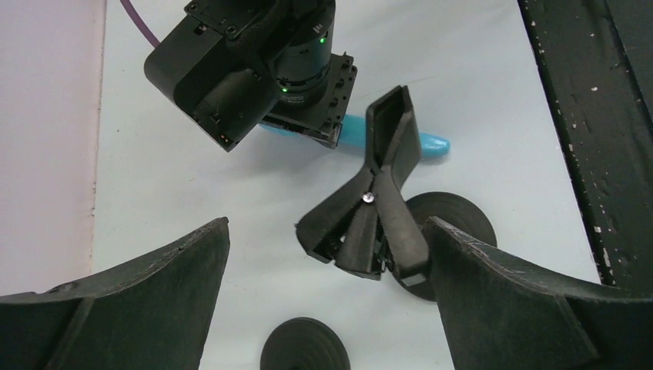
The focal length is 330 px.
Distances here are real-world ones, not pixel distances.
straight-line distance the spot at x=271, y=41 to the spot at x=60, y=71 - 0.637 m
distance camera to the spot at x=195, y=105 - 0.187 m
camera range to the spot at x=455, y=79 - 0.362 m
